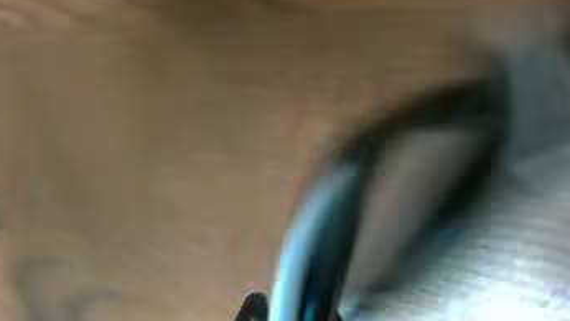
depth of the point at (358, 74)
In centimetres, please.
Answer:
24.0
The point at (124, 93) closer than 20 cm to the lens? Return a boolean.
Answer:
false
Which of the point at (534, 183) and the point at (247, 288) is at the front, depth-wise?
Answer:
point at (534, 183)
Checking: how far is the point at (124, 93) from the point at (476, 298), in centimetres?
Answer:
24.8
